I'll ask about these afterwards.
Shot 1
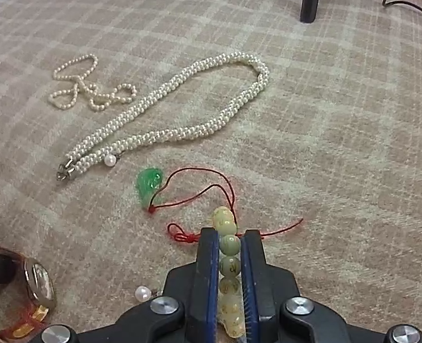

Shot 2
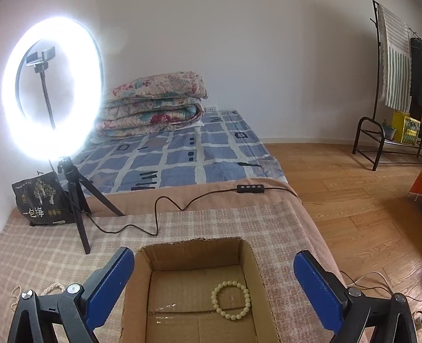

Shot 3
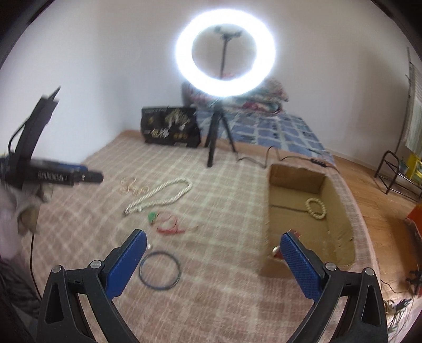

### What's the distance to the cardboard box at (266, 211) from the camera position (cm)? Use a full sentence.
The distance between the camera and the cardboard box at (266, 211) comes out to 25.8 centimetres.

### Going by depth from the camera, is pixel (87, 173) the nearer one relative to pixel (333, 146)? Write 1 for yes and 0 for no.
1

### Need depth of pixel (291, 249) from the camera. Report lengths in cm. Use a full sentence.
Relative to the camera, pixel (291, 249) sits at a depth of 8.8 centimetres.

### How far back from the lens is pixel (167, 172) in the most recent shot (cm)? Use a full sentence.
Pixel (167, 172) in the most recent shot sits 44.3 centimetres from the camera.

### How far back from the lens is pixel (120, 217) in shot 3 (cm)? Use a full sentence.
Pixel (120, 217) in shot 3 lies at roughly 30.3 centimetres from the camera.

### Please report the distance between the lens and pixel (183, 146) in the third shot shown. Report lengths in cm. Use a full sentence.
The z-distance from the camera to pixel (183, 146) in the third shot shown is 57.4 centimetres.

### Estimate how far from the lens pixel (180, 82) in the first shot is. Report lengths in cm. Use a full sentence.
The range from the camera to pixel (180, 82) in the first shot is 27.6 centimetres.

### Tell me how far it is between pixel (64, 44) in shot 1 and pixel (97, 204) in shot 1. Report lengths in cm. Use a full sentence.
The distance from pixel (64, 44) in shot 1 to pixel (97, 204) in shot 1 is 20.8 centimetres.

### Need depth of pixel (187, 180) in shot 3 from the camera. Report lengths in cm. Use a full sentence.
Pixel (187, 180) in shot 3 is at a depth of 40.8 centimetres.

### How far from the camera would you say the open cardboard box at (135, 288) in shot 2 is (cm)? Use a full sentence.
The camera sees the open cardboard box at (135, 288) in shot 2 at a depth of 21.7 centimetres.

